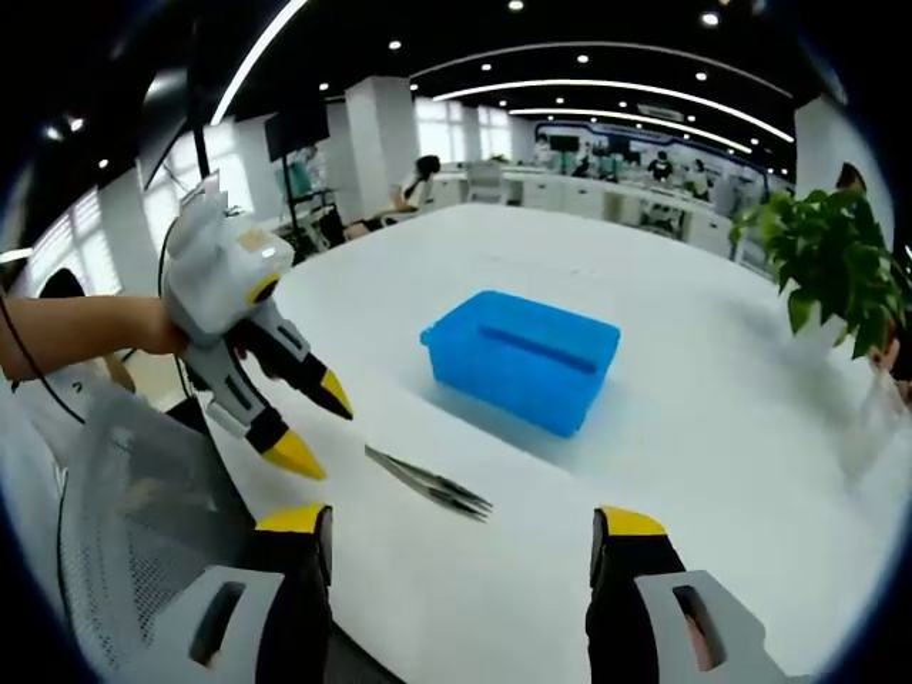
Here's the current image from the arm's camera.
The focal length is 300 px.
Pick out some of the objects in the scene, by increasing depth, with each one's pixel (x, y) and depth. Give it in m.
- metal tweezers: [442, 490]; 0.212 m
- blue plastic box: [540, 364]; 0.311 m
- white desk: [530, 187]; 2.385 m
- gray mesh chair: [485, 180]; 2.608 m
- black monitor: [617, 143]; 3.633 m
- black monitor: [557, 143]; 4.109 m

